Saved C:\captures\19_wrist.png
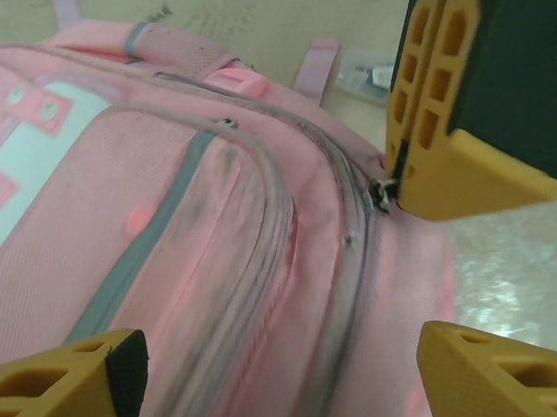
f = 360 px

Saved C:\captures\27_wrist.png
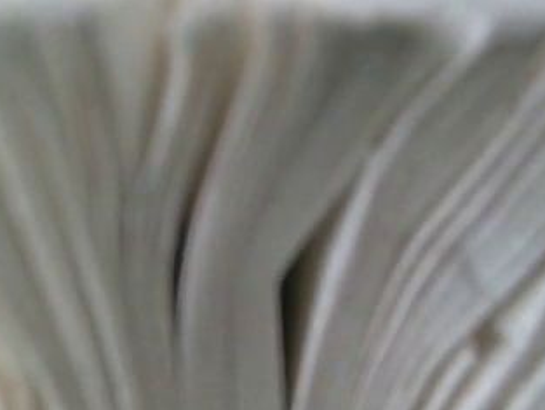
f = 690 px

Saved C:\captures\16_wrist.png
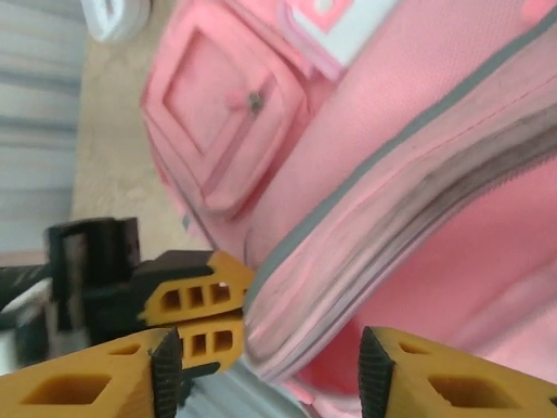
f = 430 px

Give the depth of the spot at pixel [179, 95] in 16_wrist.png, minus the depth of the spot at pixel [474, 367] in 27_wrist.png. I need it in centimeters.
26cm.
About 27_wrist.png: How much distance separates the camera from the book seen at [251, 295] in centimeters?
Around 5cm.
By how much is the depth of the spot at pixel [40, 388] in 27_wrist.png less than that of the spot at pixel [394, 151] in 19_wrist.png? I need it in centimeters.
7cm.
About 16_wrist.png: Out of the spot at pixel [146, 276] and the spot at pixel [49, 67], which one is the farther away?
The spot at pixel [49, 67].
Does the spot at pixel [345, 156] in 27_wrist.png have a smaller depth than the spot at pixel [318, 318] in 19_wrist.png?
Yes.
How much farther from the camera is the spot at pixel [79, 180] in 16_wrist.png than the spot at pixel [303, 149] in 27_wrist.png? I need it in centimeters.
61cm.
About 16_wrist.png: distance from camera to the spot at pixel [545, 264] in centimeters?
Around 18cm.
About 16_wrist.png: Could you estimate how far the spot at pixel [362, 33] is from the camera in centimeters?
Around 23cm.
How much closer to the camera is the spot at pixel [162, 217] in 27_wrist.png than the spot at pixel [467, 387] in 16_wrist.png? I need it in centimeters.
2cm.
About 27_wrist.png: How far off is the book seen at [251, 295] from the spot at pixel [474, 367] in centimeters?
Around 2cm.
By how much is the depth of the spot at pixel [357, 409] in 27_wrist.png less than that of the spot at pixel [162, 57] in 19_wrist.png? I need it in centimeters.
21cm.
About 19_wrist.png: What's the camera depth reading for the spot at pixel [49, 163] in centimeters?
Around 21cm.
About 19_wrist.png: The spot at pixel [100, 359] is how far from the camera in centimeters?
Around 7cm.
